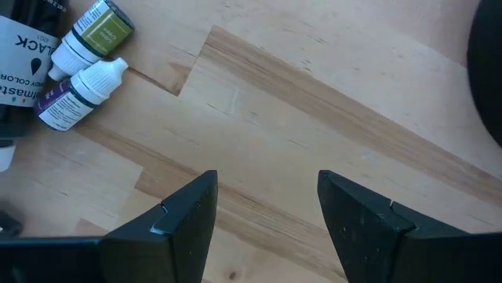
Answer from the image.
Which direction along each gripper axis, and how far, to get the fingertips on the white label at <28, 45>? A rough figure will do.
11 centimetres to the left / 6 centimetres up / 3 centimetres forward

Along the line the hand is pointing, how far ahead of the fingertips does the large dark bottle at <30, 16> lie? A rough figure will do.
3 centimetres

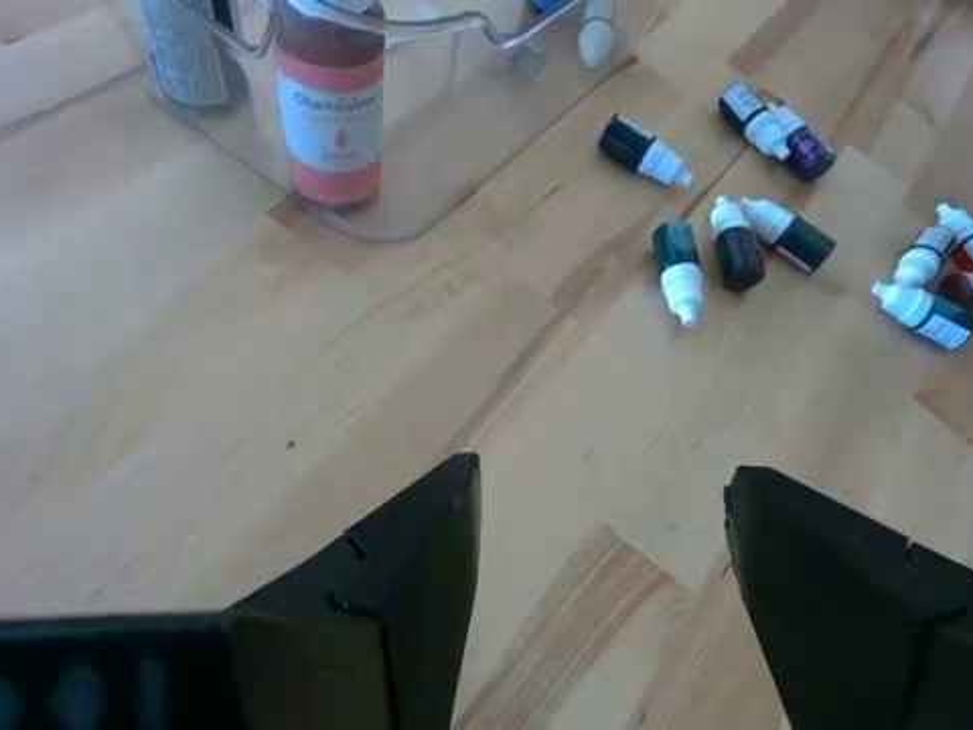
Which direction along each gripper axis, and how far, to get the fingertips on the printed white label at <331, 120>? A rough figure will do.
9 centimetres to the left / 6 centimetres up / 15 centimetres forward

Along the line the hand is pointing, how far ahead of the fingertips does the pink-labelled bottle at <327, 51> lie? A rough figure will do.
13 centimetres

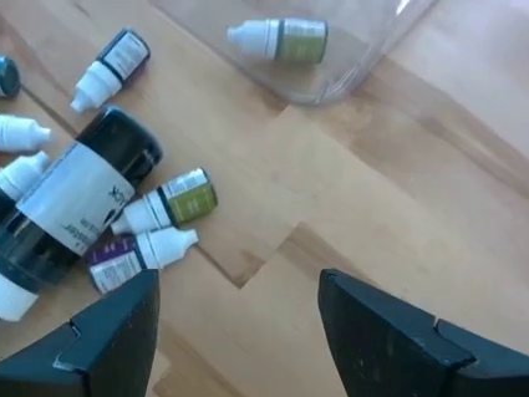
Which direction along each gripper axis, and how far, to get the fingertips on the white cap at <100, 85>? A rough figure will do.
6 centimetres to the left / 5 centimetres up / 11 centimetres forward

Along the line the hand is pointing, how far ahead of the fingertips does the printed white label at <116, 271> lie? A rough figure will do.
5 centimetres

